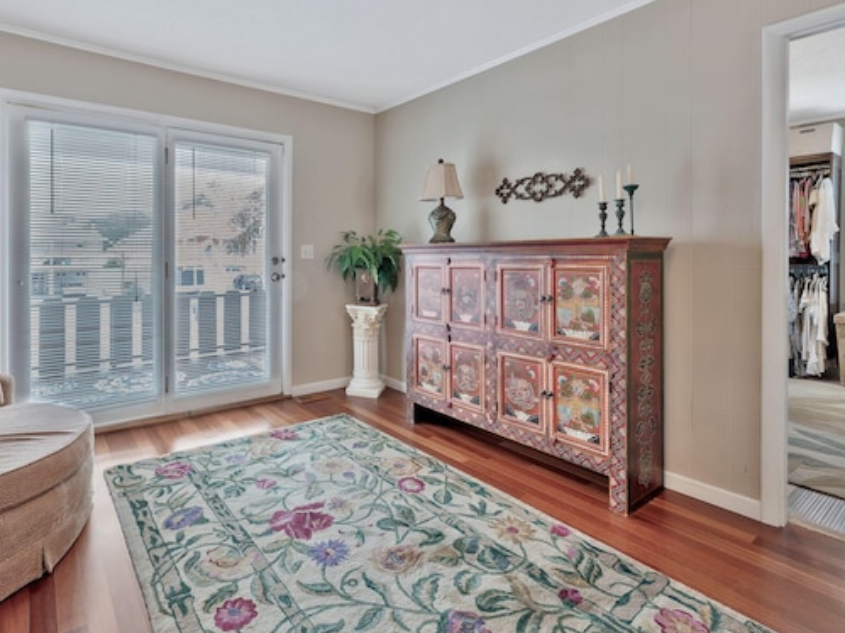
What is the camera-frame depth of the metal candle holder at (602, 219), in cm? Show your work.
Edges: (603, 200), (603, 237)
Physical span across the line of sight ≈ 19.1 cm
Apparent span = 237 − 200 = 37 px
Focal length ≈ 460 px
Depth = focal length × physical span / apparent span = 460 × 19.1 / 37 = 237.5 cm
